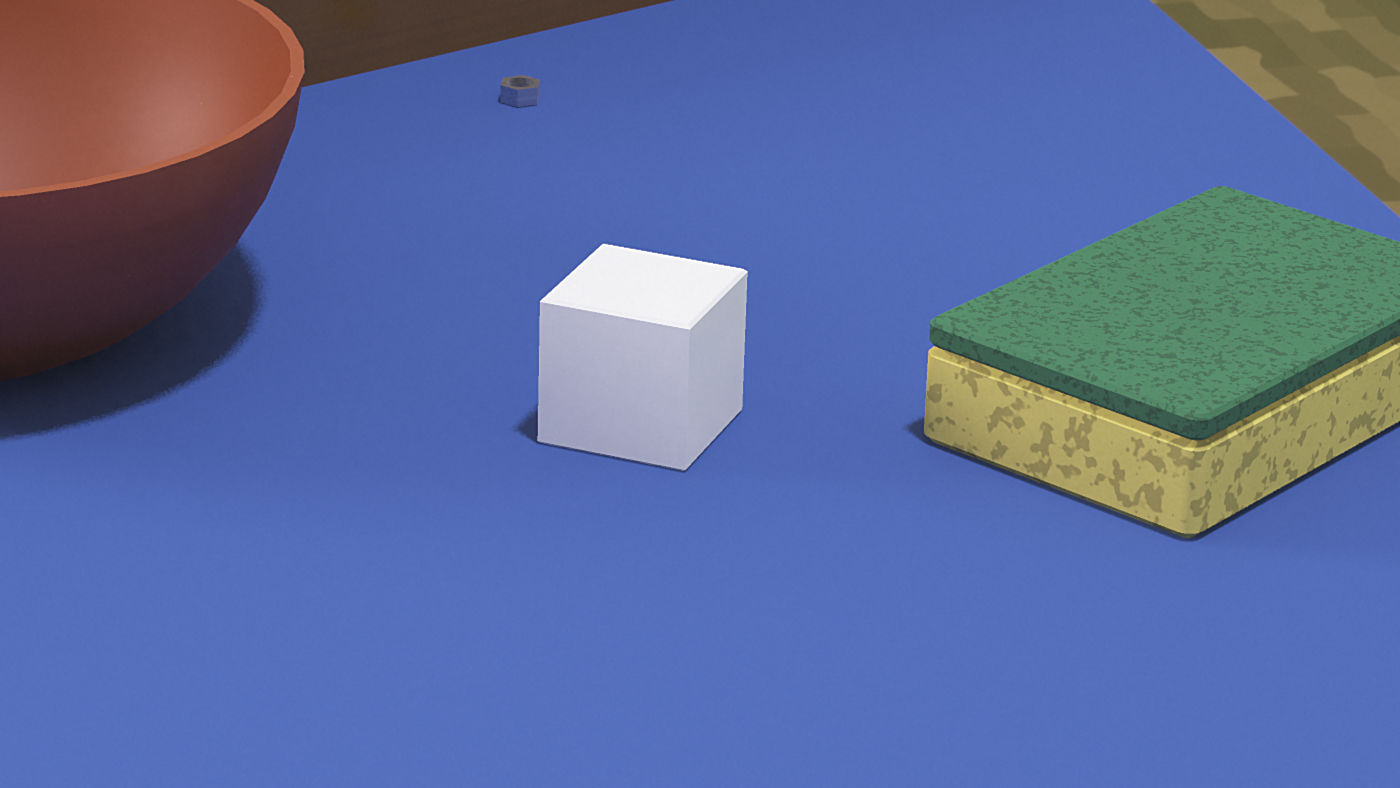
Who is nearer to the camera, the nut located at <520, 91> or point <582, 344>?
Point <582, 344>
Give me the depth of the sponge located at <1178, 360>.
90.9 cm
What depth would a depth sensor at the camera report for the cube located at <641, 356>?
91.1 cm
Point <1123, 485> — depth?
90.2 cm
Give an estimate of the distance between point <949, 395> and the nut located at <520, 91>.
22.4 cm
